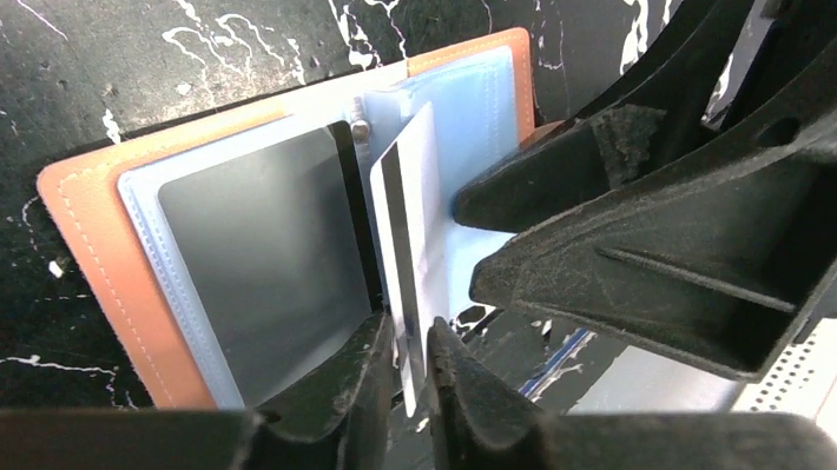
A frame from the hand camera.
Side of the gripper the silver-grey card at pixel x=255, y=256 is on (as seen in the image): left
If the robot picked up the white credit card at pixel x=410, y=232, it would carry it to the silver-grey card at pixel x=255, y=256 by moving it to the left in the frame.
